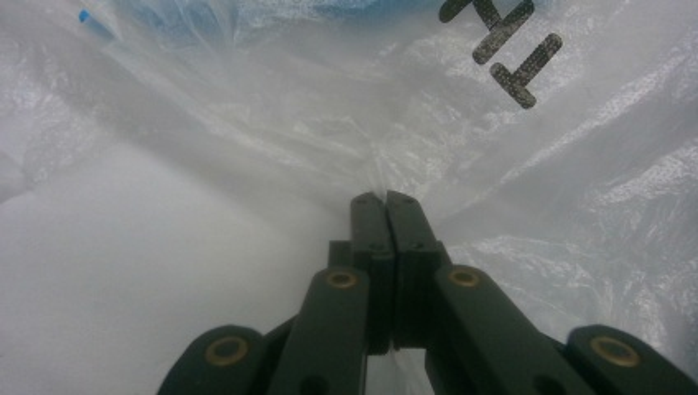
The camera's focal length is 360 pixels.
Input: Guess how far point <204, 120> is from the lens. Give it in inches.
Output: ~4.9 inches
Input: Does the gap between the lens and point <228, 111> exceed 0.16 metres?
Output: Nope
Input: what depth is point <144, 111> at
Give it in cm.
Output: ~12.5 centimetres
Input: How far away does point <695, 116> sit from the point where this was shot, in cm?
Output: ~14.0 centimetres
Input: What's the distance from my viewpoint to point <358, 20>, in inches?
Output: ~5.3 inches
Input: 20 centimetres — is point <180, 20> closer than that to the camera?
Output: Yep
